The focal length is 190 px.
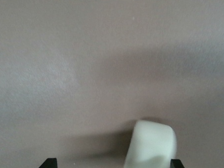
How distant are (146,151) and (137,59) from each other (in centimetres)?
8.6

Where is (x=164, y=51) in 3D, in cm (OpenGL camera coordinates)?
(5.1, 3.1, -18.3)

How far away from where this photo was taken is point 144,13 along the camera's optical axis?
0.597 ft

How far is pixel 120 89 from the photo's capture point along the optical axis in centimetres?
18.7

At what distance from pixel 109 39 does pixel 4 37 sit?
96mm

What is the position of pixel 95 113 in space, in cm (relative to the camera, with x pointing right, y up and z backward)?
(-1.6, -2.9, -18.9)

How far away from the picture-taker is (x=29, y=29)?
0.186 metres

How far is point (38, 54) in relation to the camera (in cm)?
18.7

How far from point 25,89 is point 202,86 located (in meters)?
0.172

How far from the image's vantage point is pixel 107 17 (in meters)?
0.183

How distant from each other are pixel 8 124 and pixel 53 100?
50mm

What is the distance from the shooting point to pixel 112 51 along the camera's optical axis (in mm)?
185

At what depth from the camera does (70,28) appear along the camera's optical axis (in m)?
0.185

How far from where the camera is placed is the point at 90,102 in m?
0.188

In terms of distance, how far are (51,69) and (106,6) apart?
78 millimetres

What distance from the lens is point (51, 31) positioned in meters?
0.186

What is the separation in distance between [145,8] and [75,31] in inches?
2.69

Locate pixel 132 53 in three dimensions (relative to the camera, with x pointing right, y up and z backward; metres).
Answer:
(0.020, 0.029, -0.184)
